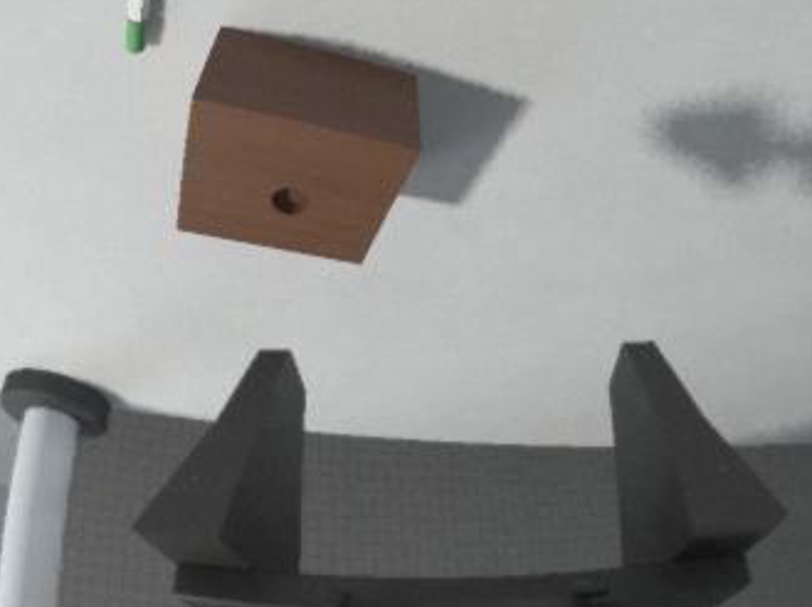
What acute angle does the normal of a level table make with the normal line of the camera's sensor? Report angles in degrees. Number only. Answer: 57
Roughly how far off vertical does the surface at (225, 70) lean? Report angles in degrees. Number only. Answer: 0
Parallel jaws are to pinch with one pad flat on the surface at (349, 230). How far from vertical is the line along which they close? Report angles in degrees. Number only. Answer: 0
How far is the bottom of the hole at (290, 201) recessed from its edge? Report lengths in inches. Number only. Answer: 0.2
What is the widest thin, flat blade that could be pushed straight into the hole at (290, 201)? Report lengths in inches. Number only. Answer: 0.5
